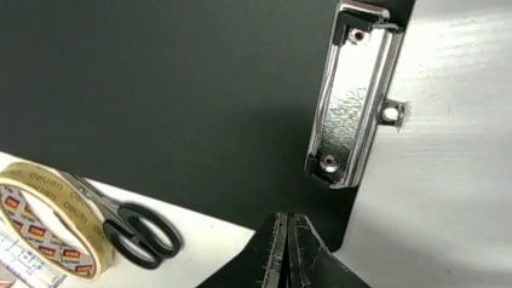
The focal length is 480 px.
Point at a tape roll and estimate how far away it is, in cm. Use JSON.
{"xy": [44, 193], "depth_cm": 32.0}
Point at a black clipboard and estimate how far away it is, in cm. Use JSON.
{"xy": [116, 23], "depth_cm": 23.8}
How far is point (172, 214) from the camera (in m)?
0.32
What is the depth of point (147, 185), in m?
0.31
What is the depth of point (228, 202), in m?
0.29
